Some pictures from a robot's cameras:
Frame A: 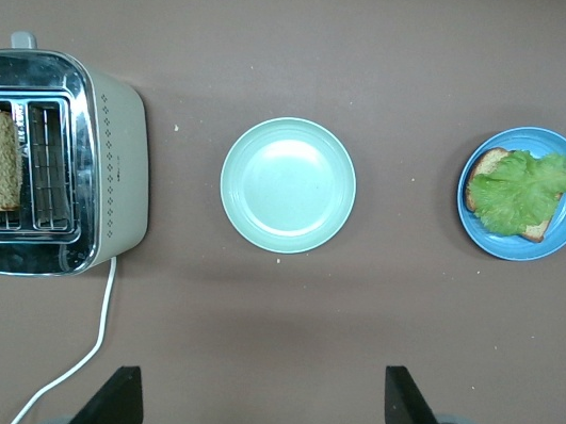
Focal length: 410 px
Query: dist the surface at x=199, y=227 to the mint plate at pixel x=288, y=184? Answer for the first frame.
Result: 0.152 m
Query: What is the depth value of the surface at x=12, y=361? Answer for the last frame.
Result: 0.671 m
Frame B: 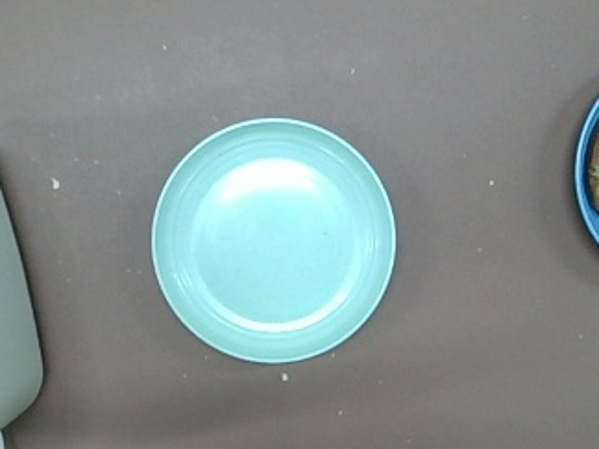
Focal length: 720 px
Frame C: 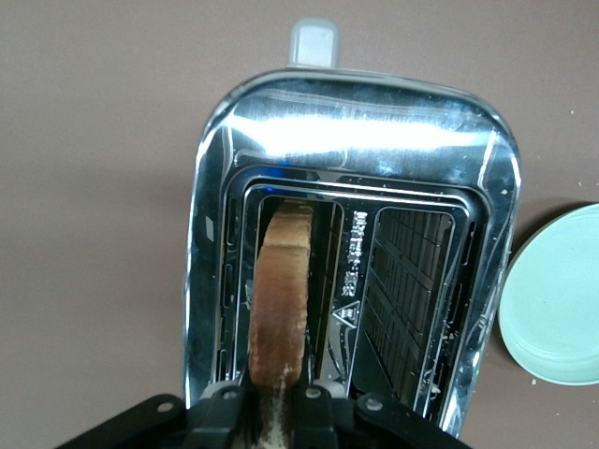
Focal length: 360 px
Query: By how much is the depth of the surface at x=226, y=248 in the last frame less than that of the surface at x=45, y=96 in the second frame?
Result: 0.438 m
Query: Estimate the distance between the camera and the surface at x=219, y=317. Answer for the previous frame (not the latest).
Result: 0.598 m
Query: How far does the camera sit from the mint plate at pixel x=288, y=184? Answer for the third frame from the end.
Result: 0.623 m
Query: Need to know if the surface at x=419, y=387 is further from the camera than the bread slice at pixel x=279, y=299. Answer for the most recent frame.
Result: yes
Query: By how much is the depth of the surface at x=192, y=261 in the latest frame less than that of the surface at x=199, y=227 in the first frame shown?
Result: 0.479 m
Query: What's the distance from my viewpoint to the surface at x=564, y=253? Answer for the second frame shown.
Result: 0.623 m
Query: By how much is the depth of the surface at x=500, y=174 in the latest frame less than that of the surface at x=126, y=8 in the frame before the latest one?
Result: 0.438 m
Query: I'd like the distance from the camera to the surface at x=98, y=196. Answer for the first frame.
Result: 0.465 m
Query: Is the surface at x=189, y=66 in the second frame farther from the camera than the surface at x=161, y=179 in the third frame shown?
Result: yes
